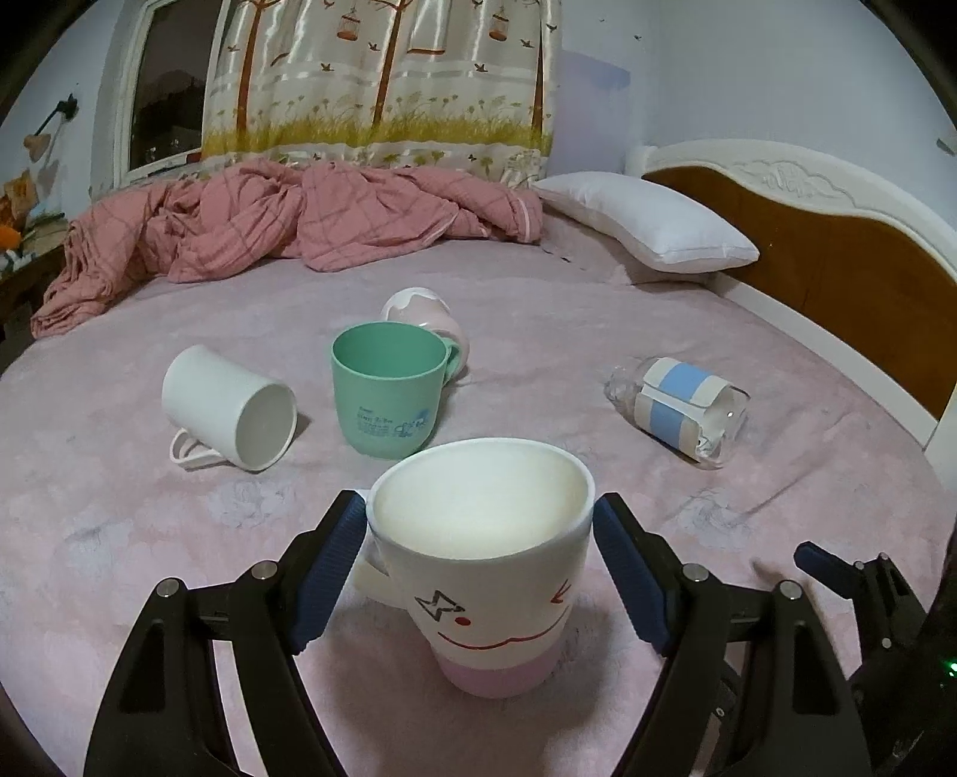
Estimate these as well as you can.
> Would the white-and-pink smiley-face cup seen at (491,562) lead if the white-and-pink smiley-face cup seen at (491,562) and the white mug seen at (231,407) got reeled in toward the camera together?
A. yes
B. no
A
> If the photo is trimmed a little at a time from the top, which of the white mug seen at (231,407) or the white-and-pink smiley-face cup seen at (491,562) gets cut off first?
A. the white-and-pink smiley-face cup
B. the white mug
B
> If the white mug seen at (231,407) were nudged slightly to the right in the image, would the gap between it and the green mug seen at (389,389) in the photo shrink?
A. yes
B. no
A
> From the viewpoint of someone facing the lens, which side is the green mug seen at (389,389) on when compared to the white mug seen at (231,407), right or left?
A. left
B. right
A
